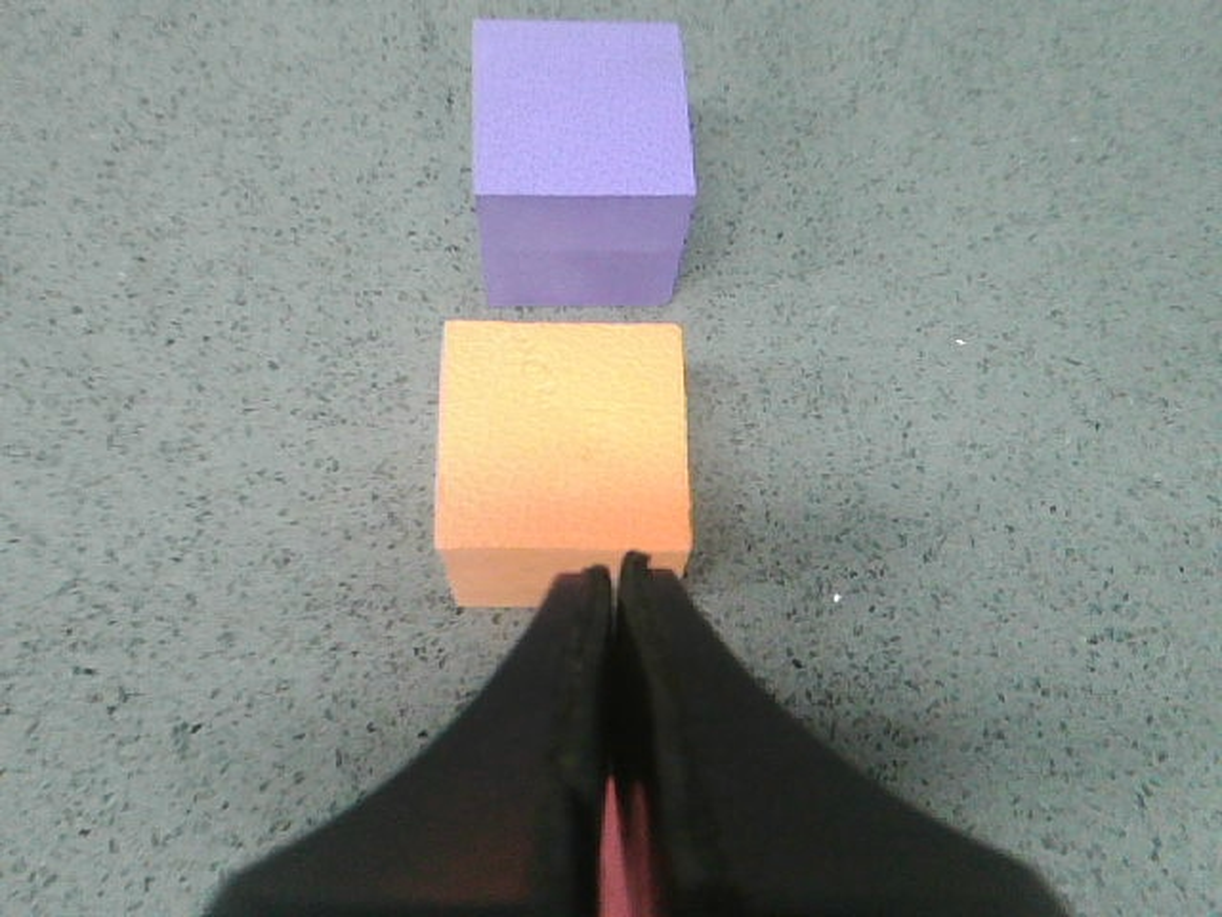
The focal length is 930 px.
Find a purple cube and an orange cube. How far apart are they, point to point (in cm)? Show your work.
Purple cube: pixel (583, 157), depth ≈ 25.8 cm
Orange cube: pixel (564, 461), depth ≈ 22.0 cm
Difference across the image ≈ 8.2 cm
Depth difference = 25.8 - 22.0 = 3.8 cm
Distance = √(difference across the image² + depth difference²) = √(8.2² + 3.8²) = 9.0 cm
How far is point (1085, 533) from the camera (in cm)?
28.7
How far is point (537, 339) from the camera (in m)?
0.233
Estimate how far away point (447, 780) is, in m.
0.072
